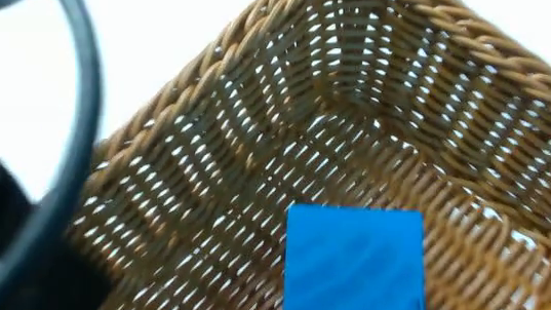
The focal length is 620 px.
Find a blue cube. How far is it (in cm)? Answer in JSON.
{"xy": [354, 261], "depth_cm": 25.3}
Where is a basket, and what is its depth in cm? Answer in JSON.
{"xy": [356, 88], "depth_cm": 37.2}
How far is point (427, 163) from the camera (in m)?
0.37
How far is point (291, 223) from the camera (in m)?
0.26
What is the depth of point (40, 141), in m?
0.48
